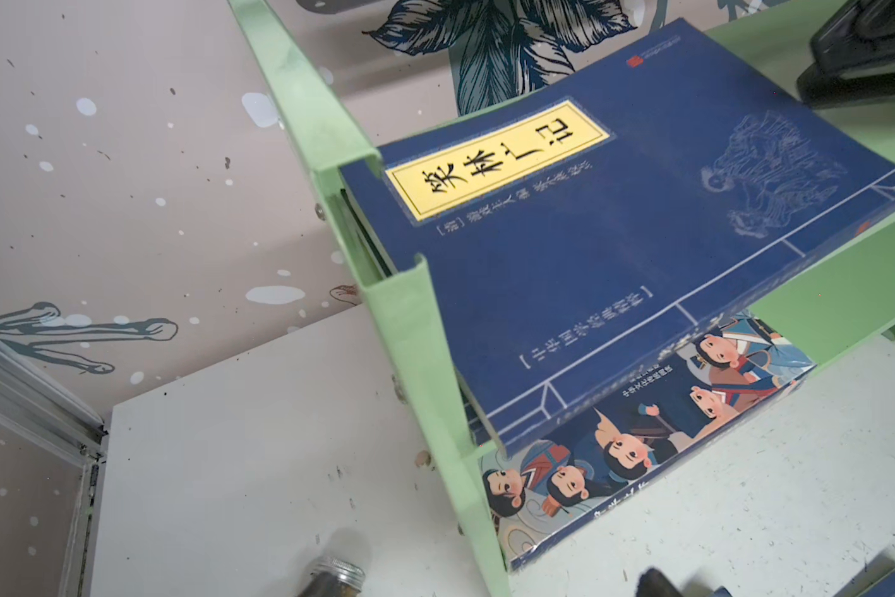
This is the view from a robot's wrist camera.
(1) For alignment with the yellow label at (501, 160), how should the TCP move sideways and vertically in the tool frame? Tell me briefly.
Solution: 0.4 inches right and 2.8 inches up, then it's aligned.
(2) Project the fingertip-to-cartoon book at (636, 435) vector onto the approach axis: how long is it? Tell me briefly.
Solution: About 5.8 inches.
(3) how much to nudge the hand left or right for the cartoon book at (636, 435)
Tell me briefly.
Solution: Just about 3.8 inches right.
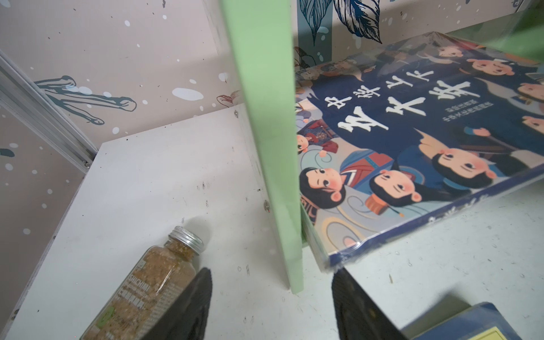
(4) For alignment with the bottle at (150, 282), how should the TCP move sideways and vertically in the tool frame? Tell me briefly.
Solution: 4.5 inches left and 3.6 inches down, then it's aligned.
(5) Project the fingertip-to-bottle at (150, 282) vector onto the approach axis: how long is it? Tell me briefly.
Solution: About 2.3 inches.
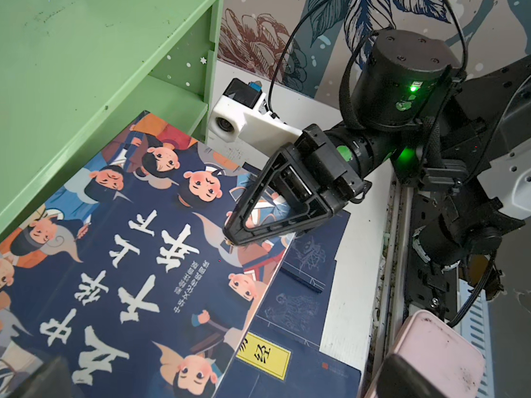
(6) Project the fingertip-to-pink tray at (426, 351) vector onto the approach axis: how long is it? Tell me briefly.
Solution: About 8.0 inches.
